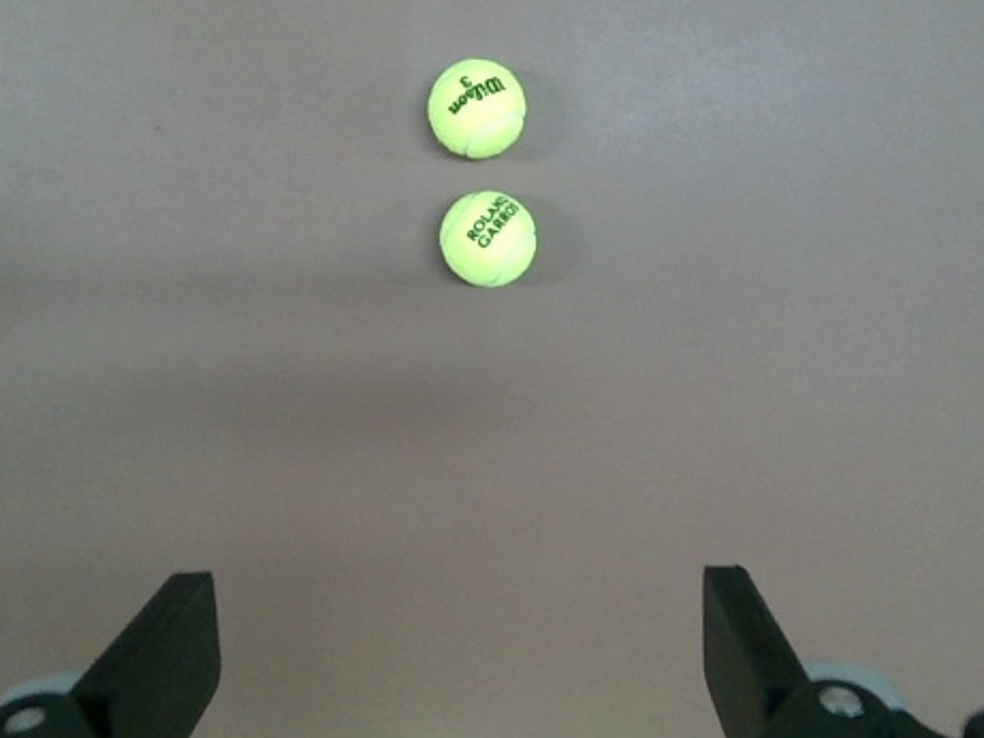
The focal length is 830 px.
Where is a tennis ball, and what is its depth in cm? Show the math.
Position in the image: (474, 97)
Edge pixels: (465, 156), (489, 61)
Span in the image = √((489 - 465)² + (156 - 61)²) = 98 px
Physical span ≈ 6.7 cm
Depth = focal length × physical span / span in the image = 830 × 6.7 / 98 = 56.7 cm
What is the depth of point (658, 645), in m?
0.680
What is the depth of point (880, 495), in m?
0.655
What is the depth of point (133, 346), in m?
0.648
